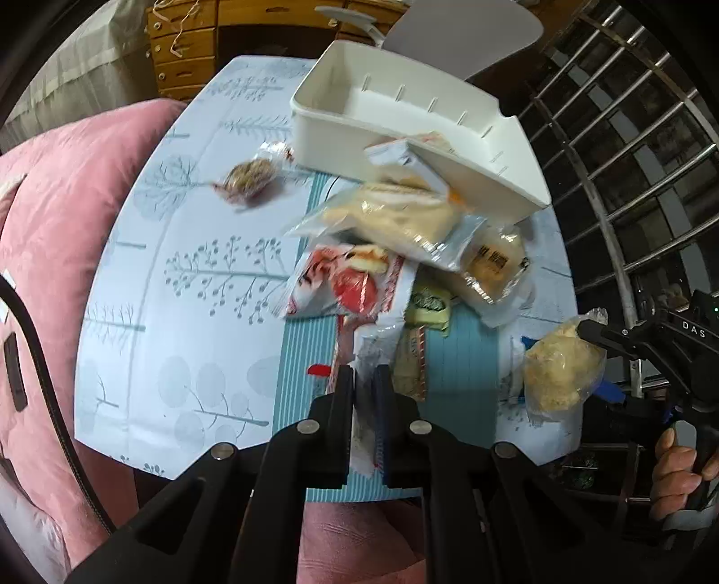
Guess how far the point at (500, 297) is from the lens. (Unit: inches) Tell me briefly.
From the lens, the point at (500, 297) is about 9.5 in away.
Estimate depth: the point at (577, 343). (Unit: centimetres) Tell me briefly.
The point at (577, 343) appears at a camera distance of 16.8 cm.
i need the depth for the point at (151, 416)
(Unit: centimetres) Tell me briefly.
The point at (151, 416) lies at roughly 18.8 cm from the camera.
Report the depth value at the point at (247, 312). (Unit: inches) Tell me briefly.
The distance between the lens and the point at (247, 312) is 9.5 in.
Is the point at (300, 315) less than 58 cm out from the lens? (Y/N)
Y
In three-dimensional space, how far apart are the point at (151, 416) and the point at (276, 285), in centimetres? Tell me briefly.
The point at (151, 416) and the point at (276, 285) are 18.1 cm apart.
